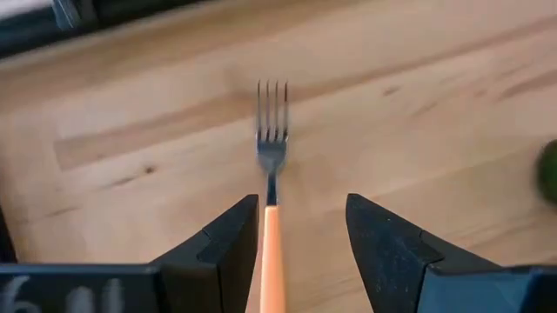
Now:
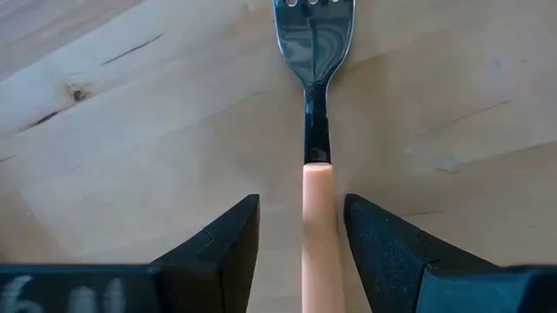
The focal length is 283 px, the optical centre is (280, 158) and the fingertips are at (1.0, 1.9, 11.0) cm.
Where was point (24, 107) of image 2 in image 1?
[114, 174]
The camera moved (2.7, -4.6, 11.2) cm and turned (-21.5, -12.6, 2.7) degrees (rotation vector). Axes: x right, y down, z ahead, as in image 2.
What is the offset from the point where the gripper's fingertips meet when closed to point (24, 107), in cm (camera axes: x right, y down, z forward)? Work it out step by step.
Match in image 1: (114, 174)
Lens distortion: small
Without the rotation = (114, 174) rotated by (21.5, 12.6, -2.7) degrees = (183, 74)
Shift in x = 183 - 24 = 159 px
Pixels from centre = 183 - 280 = -97 px
Depth = (focal length * move right - pixels from centre * move ahead) / shift = (283 * 2.7 - (-97) * 11.2) / 159 = (764.1 - (-1086.4)) / 159 = 1850.5 / 159 = 11.6 cm
Right of the camera = (x - centre x) * depth / focal length = (24 - 280) * 11.6 / 283 = -10.5 cm
Down from the camera = (y - centre y) * depth / focal length = (107 - 158) * 11.6 / 283 = -2.1 cm
Offset = (right, down, depth) - fingertips = (-10.5, -2.1, 11.6) - (1.0, 1.9, 11.0) = (-11.5, -4.0, 0.6) cm
Is that point where the fingertips would close? no
